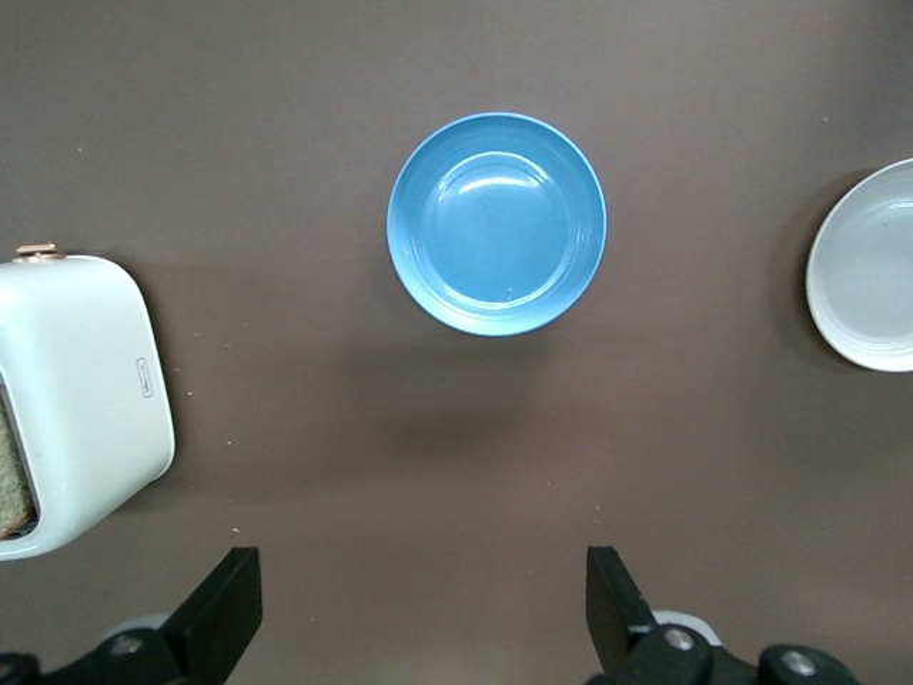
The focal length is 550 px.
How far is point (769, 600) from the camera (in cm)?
61.2
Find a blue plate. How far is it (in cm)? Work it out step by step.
Position in the image: (500, 220)
Opposite edges: (497, 113), (497, 334)
Size in pixels = 334 - 113 = 221 px
Real size ~ 19.7 cm
Depth = focal length * real size / size in pixels = 550 * 19.7 / 221 = 49.0 cm
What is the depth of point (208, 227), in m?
0.53
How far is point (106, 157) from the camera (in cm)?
51.2
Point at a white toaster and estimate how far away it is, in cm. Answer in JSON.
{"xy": [80, 370], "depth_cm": 43.5}
